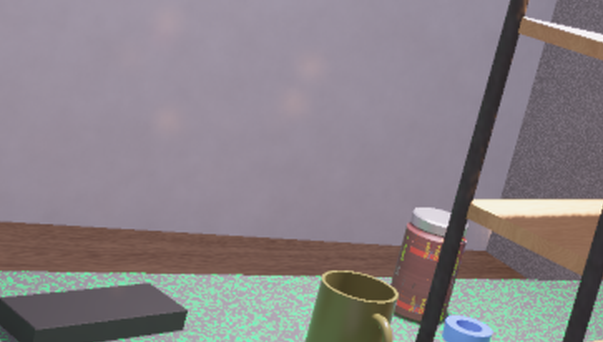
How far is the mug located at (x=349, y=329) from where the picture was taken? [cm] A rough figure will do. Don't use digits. ninety-eight centimetres
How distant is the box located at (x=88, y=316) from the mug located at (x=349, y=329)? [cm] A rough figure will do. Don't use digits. twenty-four centimetres
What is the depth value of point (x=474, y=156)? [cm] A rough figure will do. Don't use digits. ninety-five centimetres
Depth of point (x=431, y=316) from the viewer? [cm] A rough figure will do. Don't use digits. ninety-nine centimetres
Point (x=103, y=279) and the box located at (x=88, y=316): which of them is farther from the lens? point (x=103, y=279)
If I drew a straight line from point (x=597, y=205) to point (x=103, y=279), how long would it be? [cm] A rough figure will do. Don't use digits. fifty-three centimetres
